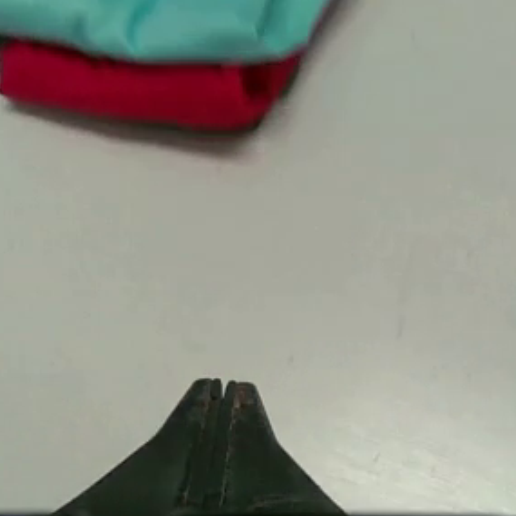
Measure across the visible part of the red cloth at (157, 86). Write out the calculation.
Physical span ≈ 20.5 cm
Edge pixels: (0, 78), (282, 94)
Span in pixels = √((282 − 0)² + (94 − 78)²) = 282 px
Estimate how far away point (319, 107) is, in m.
0.48
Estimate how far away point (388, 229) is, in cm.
43.1
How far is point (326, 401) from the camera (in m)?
0.39
